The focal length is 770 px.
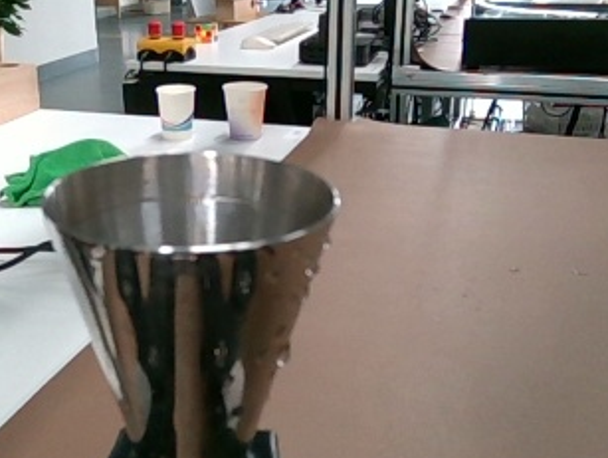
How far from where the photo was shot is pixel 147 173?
0.14 m

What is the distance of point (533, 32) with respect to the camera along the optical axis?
72.65 inches

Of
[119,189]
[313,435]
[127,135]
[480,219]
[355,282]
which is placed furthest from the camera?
[127,135]

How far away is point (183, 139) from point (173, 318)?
1.20 meters

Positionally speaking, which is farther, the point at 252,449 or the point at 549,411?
the point at 549,411

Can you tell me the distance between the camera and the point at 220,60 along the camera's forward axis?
6.817 feet

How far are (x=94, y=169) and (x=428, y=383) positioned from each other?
0.49 metres

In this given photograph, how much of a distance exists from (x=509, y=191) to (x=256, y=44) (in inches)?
56.82

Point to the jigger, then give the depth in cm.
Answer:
[189, 258], 10.2 cm

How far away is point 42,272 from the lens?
781mm

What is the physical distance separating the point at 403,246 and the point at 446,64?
121.4cm

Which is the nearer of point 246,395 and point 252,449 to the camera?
point 246,395

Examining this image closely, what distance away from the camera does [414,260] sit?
2.645ft

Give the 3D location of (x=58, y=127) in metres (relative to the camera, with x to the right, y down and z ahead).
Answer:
(-0.446, -0.183, 1.360)

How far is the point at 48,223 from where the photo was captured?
11.4cm

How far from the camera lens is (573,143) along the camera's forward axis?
1.25m

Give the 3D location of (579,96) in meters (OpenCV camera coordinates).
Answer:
(0.624, -0.304, 1.793)

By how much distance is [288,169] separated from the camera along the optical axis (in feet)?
0.45
